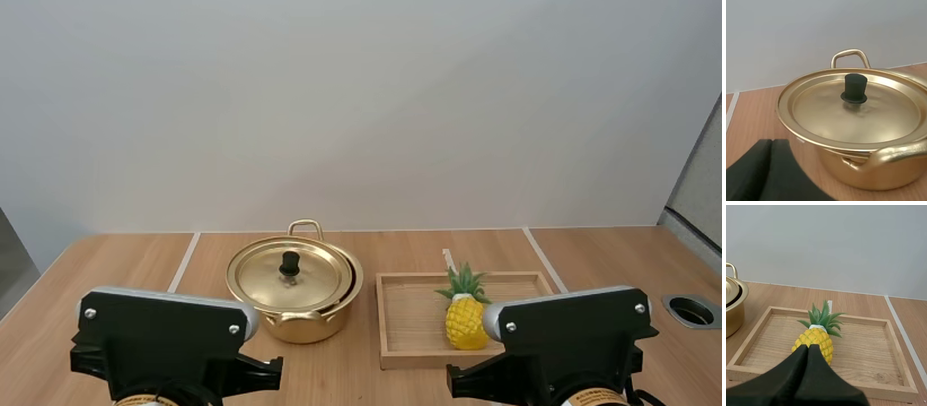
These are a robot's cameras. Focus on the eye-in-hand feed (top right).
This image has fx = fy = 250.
[request] what is distance of the black knob at (855, 88) to the camera
In mm, please. No need to be exact. Spell it out.
[reply] two hundred sixty millimetres
[request] The gold pot at (873, 127) and the point at (793, 9): which of them is farther from the lens?
[reply] the point at (793, 9)
[request] What's the range from the camera to the point at (781, 56) (mm)? No need to be exact. Spell it out.
[reply] four hundred fifty-eight millimetres
[request] how much behind the point at (892, 89) is the point at (763, 52)
In mm, please. No need to be exact. Spell it out.
[reply] one hundred forty-six millimetres
